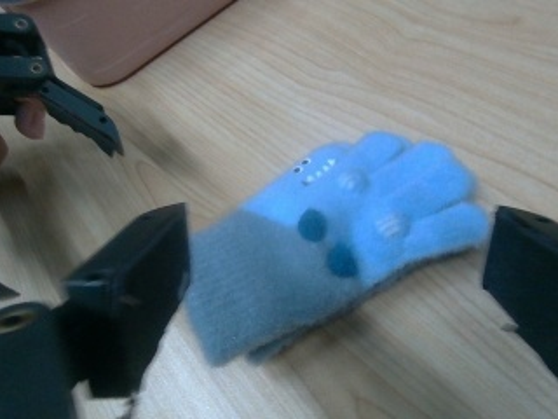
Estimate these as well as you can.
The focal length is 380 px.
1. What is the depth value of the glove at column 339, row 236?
0.158 m
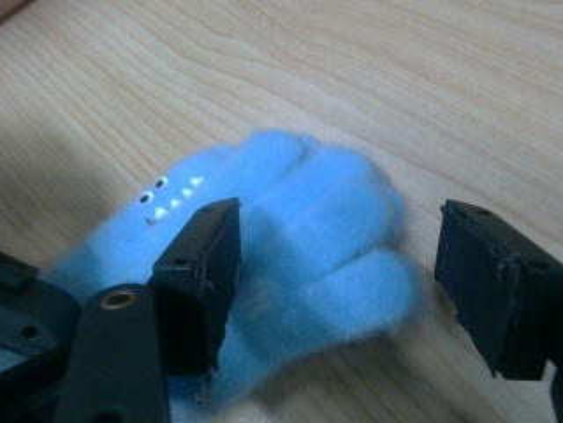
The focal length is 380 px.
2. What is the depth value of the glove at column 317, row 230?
0.104 m
